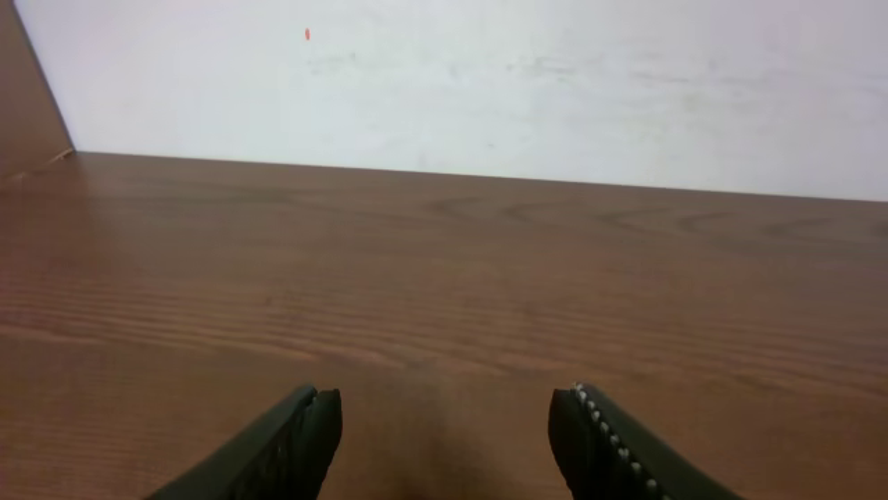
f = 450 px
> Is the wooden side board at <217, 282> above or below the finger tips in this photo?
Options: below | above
above
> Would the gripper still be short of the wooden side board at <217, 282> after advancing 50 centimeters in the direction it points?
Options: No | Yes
No
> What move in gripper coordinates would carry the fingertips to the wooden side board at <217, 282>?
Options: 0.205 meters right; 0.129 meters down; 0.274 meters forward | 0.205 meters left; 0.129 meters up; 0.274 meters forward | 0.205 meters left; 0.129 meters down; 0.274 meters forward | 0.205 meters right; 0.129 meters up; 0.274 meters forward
0.205 meters left; 0.129 meters down; 0.274 meters forward
